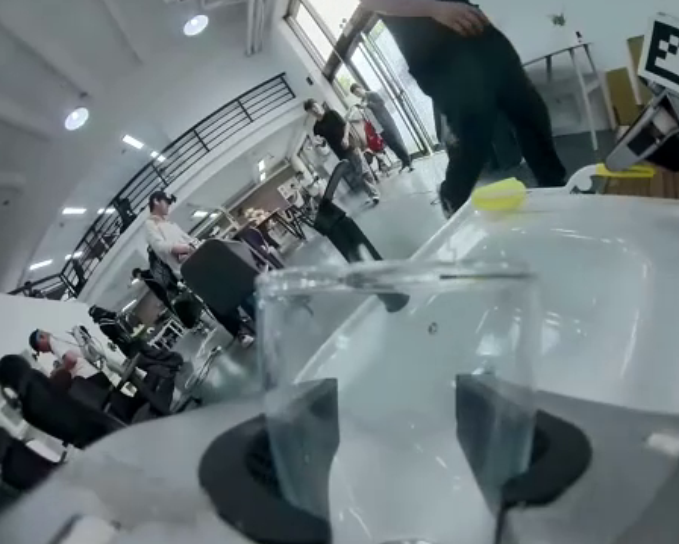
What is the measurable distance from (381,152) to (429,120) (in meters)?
1.158

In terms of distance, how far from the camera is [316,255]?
2.892 metres

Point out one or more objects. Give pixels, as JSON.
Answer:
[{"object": "clear glass cup", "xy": [400, 415]}]

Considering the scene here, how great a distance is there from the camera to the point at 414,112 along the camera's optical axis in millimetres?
3135

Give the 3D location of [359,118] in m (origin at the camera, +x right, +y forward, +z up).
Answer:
(0.269, 3.805, 2.863)

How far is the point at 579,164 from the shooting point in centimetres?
93.6

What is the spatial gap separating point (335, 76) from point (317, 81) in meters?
0.417

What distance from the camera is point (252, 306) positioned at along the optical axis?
1879mm

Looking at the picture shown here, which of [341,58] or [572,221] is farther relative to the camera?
[341,58]

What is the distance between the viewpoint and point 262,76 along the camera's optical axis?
4703mm

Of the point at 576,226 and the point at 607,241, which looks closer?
the point at 607,241

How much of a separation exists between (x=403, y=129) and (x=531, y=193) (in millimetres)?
4253

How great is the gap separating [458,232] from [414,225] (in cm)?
153.0

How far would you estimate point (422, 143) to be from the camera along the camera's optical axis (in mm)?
3497

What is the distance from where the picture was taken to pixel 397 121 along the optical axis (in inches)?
143.54

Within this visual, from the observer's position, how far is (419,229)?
169.5 centimetres

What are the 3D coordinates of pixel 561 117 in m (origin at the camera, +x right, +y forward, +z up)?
(1.923, 1.199, 1.455)

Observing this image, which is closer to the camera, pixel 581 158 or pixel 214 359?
pixel 581 158
